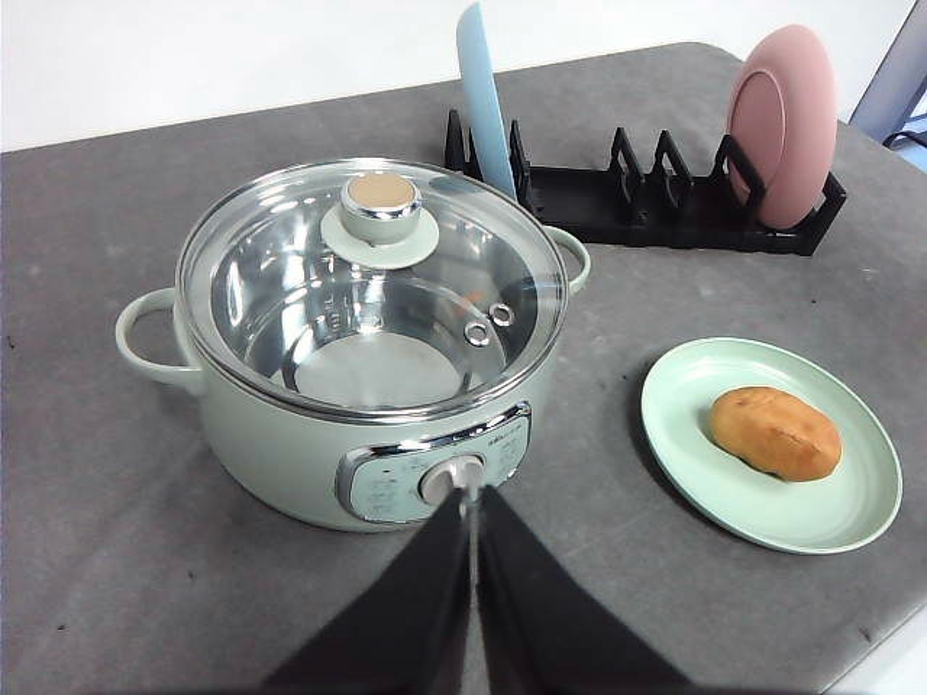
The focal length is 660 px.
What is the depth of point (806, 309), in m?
0.669
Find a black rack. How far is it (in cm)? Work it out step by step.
Position in the image: (626, 206)
Edge pixels: (672, 247), (678, 151)
Apparent size = √((678 − 672)² + (247 − 151)²) = 96 px
Physical size ≈ 10.9 cm
Distance from the camera = focal length × physical size / apparent size = 660 × 10.9 / 96 = 74.9 cm
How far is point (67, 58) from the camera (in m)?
0.667
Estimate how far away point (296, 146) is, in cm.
76.1
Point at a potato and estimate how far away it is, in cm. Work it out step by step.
Position in the image: (764, 426)
Edge pixels: (757, 468), (793, 397)
Apparent size = √((793 − 757)² + (468 − 397)²) = 80 px
Physical size ≈ 6.1 cm
Distance from the camera = focal length × physical size / apparent size = 660 × 6.1 / 80 = 50.3 cm
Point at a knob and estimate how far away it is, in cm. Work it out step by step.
Position in the image: (461, 471)
Edge pixels: (420, 490), (482, 465)
Apparent size = √((482 − 420)² + (490 − 465)²) = 67 px
Physical size ≈ 3.8 cm
Distance from the camera = focal length × physical size / apparent size = 660 × 3.8 / 67 = 37.4 cm
